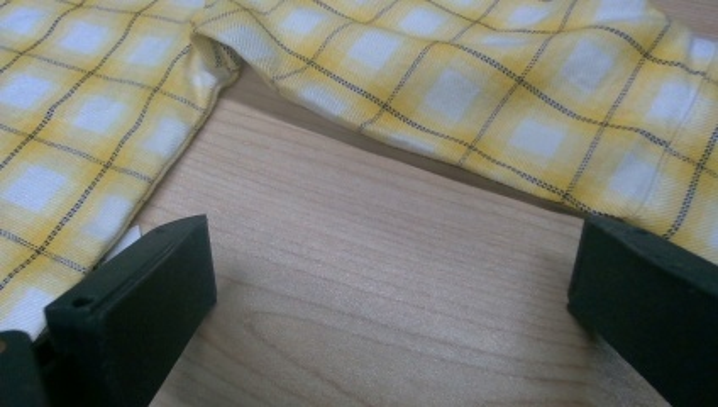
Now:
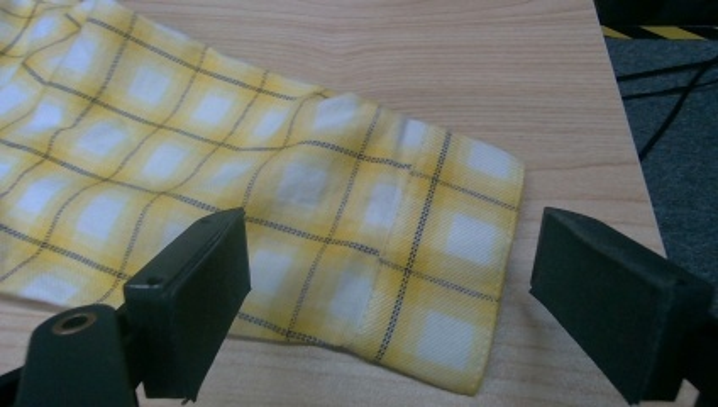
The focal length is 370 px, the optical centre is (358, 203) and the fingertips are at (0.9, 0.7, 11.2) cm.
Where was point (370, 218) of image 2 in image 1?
[657, 112]
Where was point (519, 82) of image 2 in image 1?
out of view
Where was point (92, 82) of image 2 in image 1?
out of view
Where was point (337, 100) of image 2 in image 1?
[622, 1]
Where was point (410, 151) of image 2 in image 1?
[701, 62]
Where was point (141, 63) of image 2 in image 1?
out of view
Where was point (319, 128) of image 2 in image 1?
[604, 19]
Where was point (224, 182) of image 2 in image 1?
[506, 45]
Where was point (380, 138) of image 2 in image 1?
[670, 42]
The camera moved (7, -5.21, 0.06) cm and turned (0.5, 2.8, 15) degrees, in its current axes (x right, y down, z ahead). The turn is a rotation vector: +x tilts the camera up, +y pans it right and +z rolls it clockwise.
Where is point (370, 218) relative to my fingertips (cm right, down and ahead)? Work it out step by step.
Same point in image 1: (657, 112)
Lens distortion: small
Corrected for the turn = (657, 112) rotated by (-0.5, -2.8, -15) degrees = (596, 49)
Shift in x = 596 - 370 = 226 px
Pixels from centre = 596 - 358 = 238 px
Depth = (focal length * move right - pixels from centre * move ahead) / shift = (370 * 7 - 238 * 0.06) / 226 = (2590 - 14.28) / 226 = 2575.72 / 226 = 11.4 cm
Right of the camera = (x - centre x) * depth / focal length = (370 - 358) * 11.4 / 370 = 0.4 cm
Down from the camera = (y - centre y) * depth / focal length = (218 - 203) * 11.4 / 370 = 0.5 cm
From the fingertips = (right, down, depth) - fingertips = (0.4, 0.5, 11.4) - (0.9, 0.7, 11.2) = (-0.5, -0.2, 0.2) cm
Between the fingers? yes
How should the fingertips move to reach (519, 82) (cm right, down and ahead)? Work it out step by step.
Same point in image 1: out of view, so can't triangulate
Estimated depth ≈ 14.6 cm
Right of the camera = (x - centre x) * depth / focal length = (519 - 358) * 14.6 / 370 = 6.4 cm
Down from the camera = (y - centre y) * depth / focal length = (82 - 203) * 14.6 / 370 = -4.8 cm
From the fingertips = (right, down, depth) - fingertips = (6.4, -4.8, 14.6) - (0.9, 0.7, 11.2) = (5.5, -5.5, 3.4) cm
Between the fingers? no
